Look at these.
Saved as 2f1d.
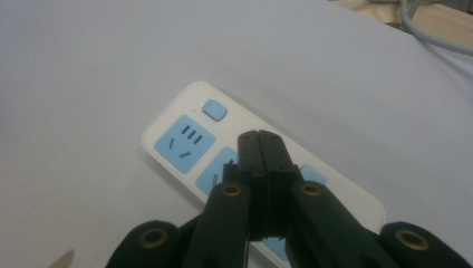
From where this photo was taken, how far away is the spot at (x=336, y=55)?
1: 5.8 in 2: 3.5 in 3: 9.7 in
3
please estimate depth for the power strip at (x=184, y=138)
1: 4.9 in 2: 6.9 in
2
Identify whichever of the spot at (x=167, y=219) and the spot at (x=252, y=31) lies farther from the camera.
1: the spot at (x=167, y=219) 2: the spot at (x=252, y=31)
2
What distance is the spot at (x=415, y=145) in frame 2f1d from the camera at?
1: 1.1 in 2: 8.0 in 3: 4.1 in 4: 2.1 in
2
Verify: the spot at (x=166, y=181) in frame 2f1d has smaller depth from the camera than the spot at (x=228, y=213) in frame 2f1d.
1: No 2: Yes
1
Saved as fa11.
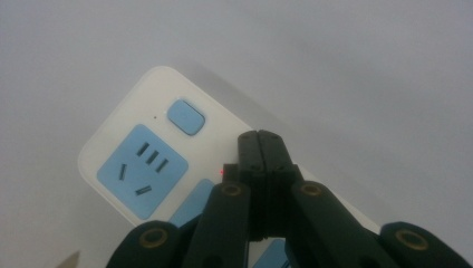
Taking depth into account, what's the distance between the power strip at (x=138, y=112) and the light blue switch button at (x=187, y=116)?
1.0 in
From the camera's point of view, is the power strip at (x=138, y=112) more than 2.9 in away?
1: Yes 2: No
1
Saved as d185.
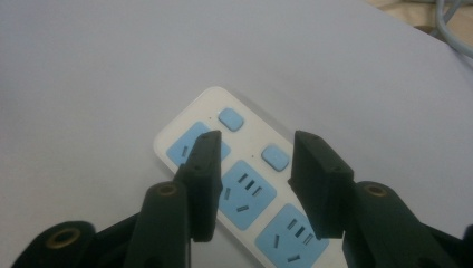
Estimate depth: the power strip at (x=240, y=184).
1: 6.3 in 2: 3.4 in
1
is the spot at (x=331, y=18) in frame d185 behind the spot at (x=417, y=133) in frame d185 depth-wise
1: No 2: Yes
2
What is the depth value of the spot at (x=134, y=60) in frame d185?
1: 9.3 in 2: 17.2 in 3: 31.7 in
1
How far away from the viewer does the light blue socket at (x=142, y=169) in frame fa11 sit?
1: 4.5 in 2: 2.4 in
1
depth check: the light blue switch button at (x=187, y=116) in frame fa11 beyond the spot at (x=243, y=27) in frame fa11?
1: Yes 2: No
2
